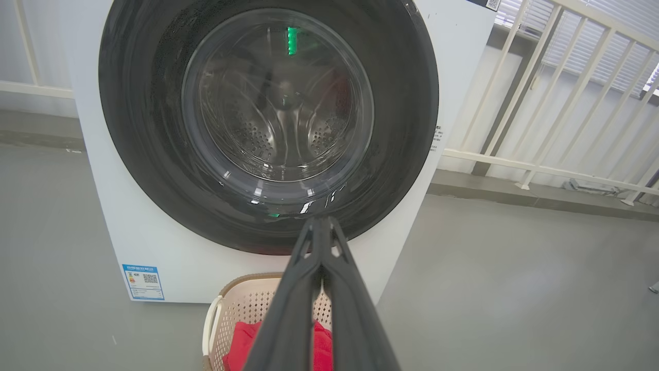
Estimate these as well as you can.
> how far is it the spot at pixel (531, 52) to the spot at pixel (492, 55)
(in cm) Roughly is fine. Answer in JSON.
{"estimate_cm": 24}
> In terms of distance to the camera, which is greater: the spot at pixel (387, 289) or the spot at pixel (531, 52)? Answer in JSON.
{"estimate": "spot at pixel (531, 52)"}
> How far off is the spot at pixel (353, 161) from the spot at pixel (387, 289) in cm? Roughly is fine. Answer in JSON.
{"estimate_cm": 46}
> Work out which of the spot at pixel (492, 55) and the spot at pixel (353, 161) is closer to the camera. Answer in JSON.
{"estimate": "spot at pixel (353, 161)"}
> Which sits closer to the camera, the spot at pixel (527, 184) or the spot at pixel (179, 229), in this frame? Answer in JSON.
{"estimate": "spot at pixel (179, 229)"}
> Compute the depth of the spot at pixel (71, 337) in camera coordinates. (in cm) Roughly is fine. Answer in JSON.
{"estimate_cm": 46}
